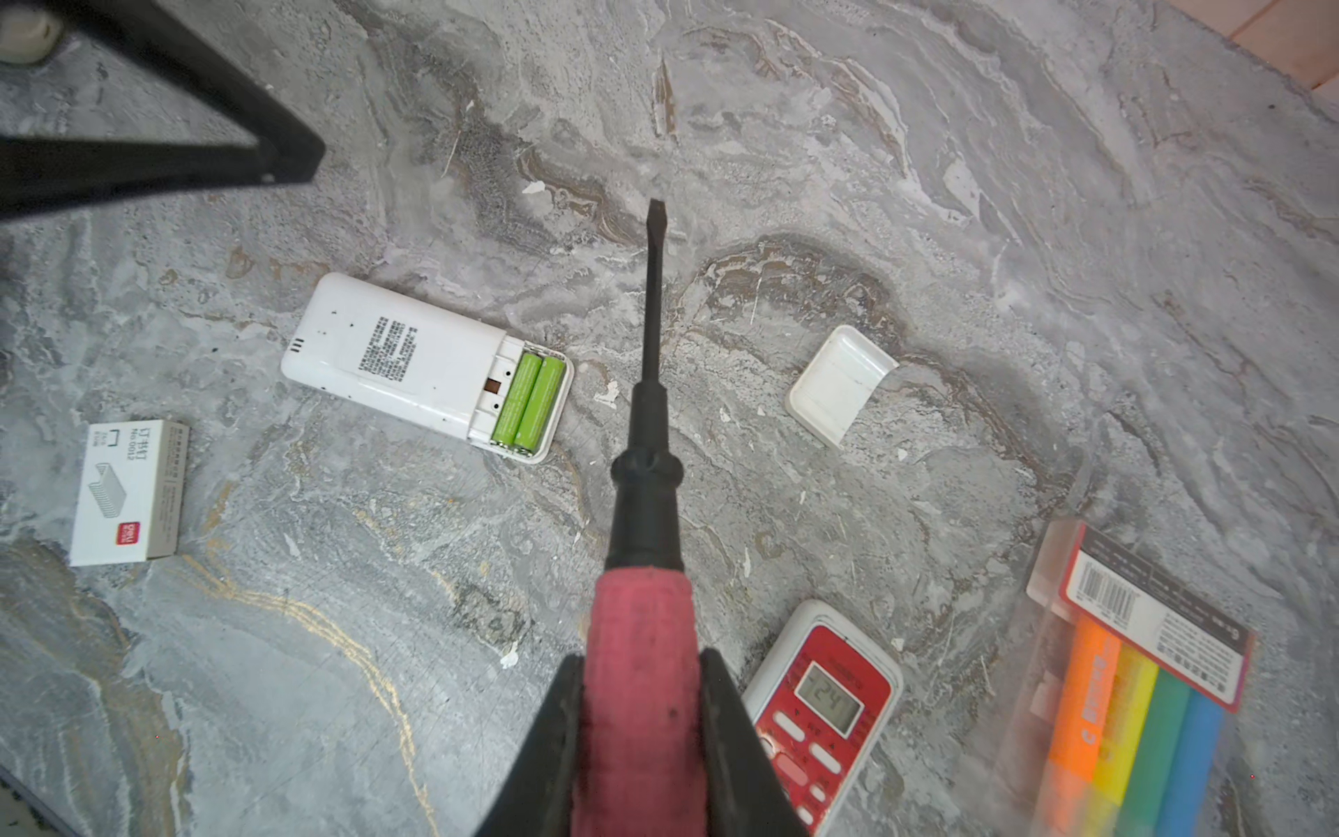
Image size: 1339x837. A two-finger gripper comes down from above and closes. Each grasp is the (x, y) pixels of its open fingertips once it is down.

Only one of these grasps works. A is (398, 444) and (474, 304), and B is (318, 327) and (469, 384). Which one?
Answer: A

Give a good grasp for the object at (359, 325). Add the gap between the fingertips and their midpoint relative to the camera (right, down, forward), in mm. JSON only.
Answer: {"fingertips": [[405, 448], [467, 300]], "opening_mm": 75, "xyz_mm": [-98, -18, 232]}

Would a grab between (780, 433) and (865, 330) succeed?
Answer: Yes

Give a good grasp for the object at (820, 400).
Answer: [[783, 455], [877, 324]]

